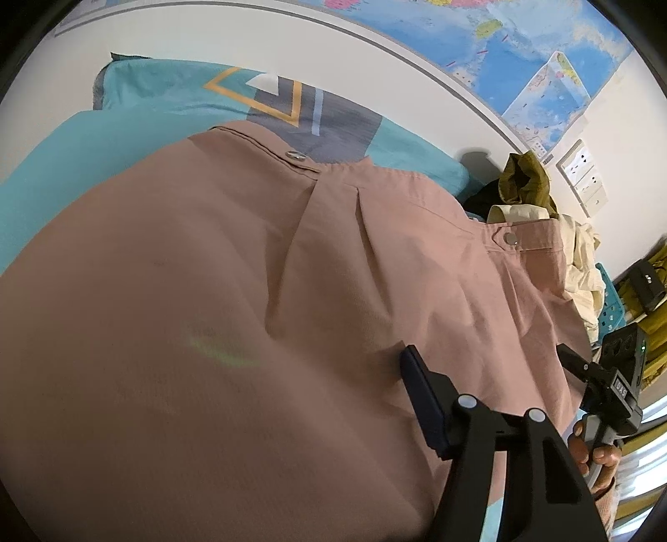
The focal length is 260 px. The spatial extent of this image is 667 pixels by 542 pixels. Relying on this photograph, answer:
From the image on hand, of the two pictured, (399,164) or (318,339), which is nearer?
(318,339)

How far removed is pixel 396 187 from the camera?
185 millimetres

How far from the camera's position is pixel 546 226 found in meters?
0.217

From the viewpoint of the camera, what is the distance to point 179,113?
0.733 ft

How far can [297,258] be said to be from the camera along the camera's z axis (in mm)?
123

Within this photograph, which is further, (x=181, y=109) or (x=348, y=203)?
(x=181, y=109)

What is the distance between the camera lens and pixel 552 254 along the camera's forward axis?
0.206 meters

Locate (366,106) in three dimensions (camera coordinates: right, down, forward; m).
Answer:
(0.044, -0.242, 0.286)

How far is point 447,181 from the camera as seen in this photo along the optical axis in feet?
1.169

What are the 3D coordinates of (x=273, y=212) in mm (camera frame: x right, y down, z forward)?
(-33, -40, 136)

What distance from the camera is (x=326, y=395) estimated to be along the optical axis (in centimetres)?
9.3

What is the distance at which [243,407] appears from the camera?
0.238 feet

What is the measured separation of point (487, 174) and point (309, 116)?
0.310 meters

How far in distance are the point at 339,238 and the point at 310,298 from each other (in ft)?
0.122

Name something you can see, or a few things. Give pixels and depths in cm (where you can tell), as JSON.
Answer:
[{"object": "teal bedsheet", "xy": [37, 175]}, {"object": "pink garment", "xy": [259, 292], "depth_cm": 10.9}]

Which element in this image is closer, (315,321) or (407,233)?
(315,321)

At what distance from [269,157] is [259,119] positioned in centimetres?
18.6

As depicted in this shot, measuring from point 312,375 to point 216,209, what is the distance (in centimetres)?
9.2
